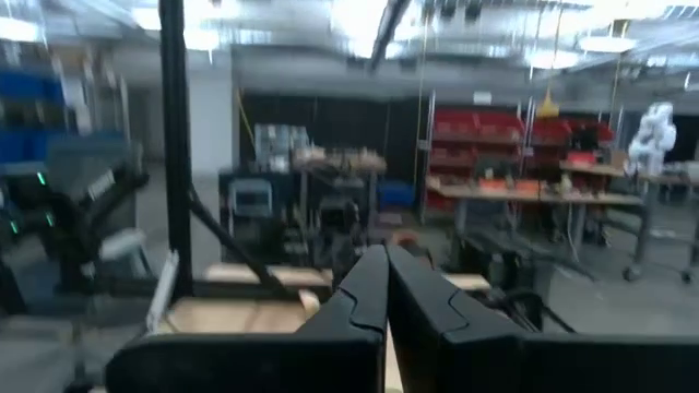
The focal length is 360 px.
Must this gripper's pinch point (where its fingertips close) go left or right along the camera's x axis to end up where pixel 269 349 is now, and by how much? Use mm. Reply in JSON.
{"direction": "left", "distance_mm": 18}

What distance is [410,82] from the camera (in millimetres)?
4315

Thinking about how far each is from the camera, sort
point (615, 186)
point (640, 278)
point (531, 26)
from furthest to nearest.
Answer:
point (531, 26) → point (615, 186) → point (640, 278)

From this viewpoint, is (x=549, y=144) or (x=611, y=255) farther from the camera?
(x=549, y=144)

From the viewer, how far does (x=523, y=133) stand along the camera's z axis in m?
4.33

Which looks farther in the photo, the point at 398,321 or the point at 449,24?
the point at 449,24

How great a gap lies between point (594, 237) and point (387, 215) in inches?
92.61

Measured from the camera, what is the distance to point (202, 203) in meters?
0.75

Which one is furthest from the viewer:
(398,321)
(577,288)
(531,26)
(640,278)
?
(531,26)

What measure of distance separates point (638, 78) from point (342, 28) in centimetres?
356.9

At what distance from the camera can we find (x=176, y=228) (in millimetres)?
746

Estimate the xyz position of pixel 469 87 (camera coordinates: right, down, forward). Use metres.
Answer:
(1.465, -1.361, 4.318)

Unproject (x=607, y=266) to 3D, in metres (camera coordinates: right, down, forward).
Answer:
(2.536, 0.675, 3.429)

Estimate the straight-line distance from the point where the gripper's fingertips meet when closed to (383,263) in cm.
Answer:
1.9

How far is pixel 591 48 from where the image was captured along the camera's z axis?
4094 millimetres

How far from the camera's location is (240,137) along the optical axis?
4.38 metres

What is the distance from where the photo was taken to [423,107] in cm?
436.3

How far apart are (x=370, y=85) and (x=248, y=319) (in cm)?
398.4

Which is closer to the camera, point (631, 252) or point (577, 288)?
point (577, 288)

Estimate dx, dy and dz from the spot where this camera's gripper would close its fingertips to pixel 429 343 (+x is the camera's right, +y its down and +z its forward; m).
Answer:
(0.004, 0.008, -0.045)

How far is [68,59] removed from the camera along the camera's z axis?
3426mm

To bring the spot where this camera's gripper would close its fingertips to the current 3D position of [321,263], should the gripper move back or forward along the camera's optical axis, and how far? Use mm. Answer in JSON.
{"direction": "forward", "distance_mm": 436}

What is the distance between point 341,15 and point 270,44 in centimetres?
91.4

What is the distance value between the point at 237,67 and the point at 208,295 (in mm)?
4070

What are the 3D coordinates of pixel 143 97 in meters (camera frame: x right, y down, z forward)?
(-2.470, -1.204, 4.176)

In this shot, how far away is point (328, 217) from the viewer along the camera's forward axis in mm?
602

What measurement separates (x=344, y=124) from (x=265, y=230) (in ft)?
6.43
